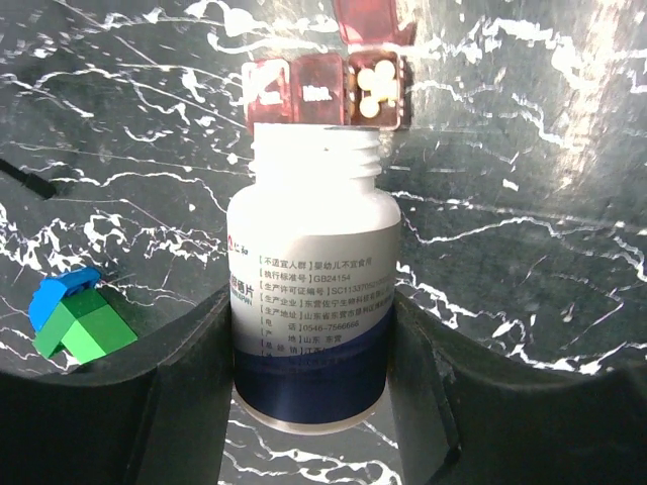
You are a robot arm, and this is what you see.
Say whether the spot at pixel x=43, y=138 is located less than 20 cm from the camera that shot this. no
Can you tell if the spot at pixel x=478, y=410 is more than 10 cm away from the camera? no
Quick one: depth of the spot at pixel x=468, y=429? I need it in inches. about 2.6 in
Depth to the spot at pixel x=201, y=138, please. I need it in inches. about 10.3 in
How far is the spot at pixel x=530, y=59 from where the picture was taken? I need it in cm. about 19.0 cm
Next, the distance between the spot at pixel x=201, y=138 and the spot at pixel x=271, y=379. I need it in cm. about 19.8 cm
